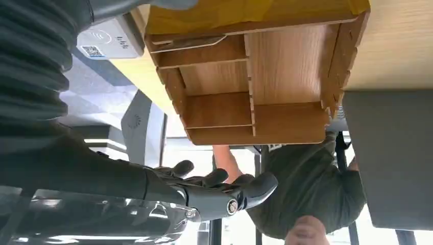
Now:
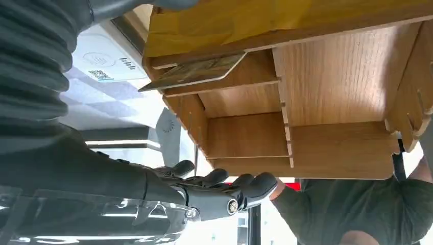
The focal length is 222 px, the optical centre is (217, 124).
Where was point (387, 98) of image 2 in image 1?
[321, 84]
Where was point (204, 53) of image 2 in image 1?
[194, 34]
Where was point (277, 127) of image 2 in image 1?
[243, 104]
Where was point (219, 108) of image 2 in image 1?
[197, 87]
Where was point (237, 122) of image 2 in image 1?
[212, 99]
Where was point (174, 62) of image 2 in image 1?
[170, 39]
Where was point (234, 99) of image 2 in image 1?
[210, 78]
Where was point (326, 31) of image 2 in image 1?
[279, 24]
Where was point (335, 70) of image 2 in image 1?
[287, 59]
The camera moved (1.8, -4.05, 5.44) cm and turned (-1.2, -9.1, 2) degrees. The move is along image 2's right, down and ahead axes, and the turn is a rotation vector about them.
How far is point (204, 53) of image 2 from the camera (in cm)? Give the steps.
In image 1: (194, 34)
Lens distortion: small
Without the rotation = (194, 34) rotated by (1.2, 9.1, -2) degrees = (226, 29)
Parallax in y = 29 - 53 = -24 px
Pixels from centre = 29 - 124 = -95 px
Depth = (focal length * move down - pixels from centre * move ahead) / parallax = (222 * (-4.05) - (-95) * 5.44) / (-24) = (-899.1 - (-516.8)) / (-24) = -382.3 / (-24) = 15.9 cm
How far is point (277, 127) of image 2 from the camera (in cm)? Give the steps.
In image 1: (243, 104)
Lens distortion: small
Without the rotation = (243, 104) rotated by (1.2, 9.1, -2) degrees = (279, 97)
Parallax in y = 97 - 127 = -30 px
Pixels from centre = 97 - 124 = -27 px
Depth = (focal length * move down - pixels from centre * move ahead) / parallax = (222 * (-4.05) - (-27) * 5.44) / (-30) = (-899.1 - (-146.88)) / (-30) = -752.22 / (-30) = 25.1 cm
